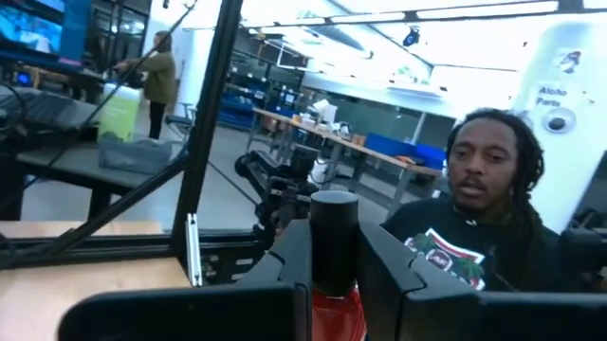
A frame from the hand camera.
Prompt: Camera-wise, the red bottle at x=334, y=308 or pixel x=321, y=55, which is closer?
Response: the red bottle at x=334, y=308

